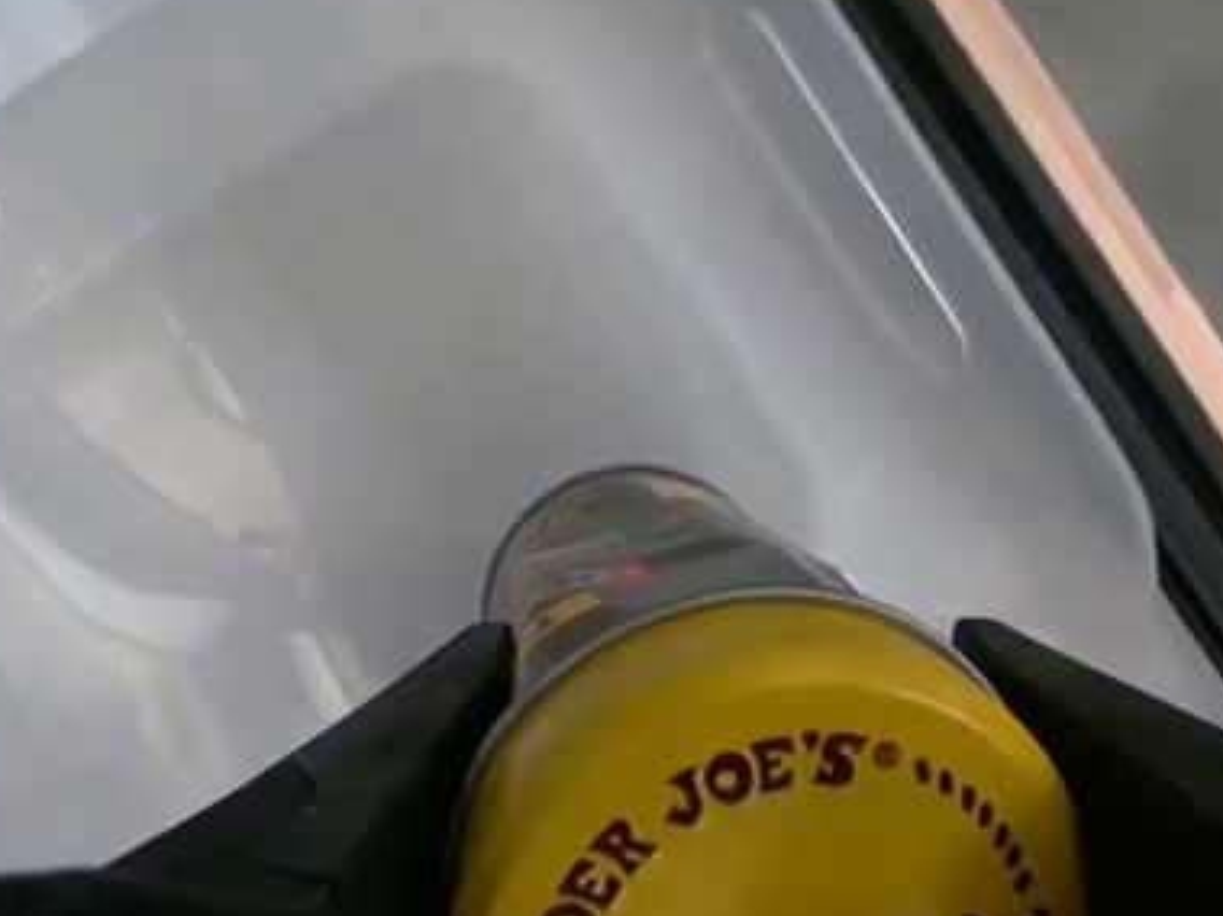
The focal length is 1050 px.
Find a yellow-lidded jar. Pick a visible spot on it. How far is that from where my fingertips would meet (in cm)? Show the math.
Where the fingertips would meet: at (749, 666), depth ≈ 10.9 cm
Yellow-lidded jar: at (763, 843), depth ≈ 6.7 cm
Forward = object depth - fingertip depth = 6.7 - 10.9 = -4.2 cm
Right of the fingertips ≈ -0.3 cm
Down from the fingertips ≈ 0.4 cm
Straight-line distance = √(forward² + right² + down²) = √((-4.2)² + (-0.3)² + 0.4²) = 4.2 cm
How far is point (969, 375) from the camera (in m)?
0.213
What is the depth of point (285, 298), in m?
0.186
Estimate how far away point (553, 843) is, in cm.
6.5
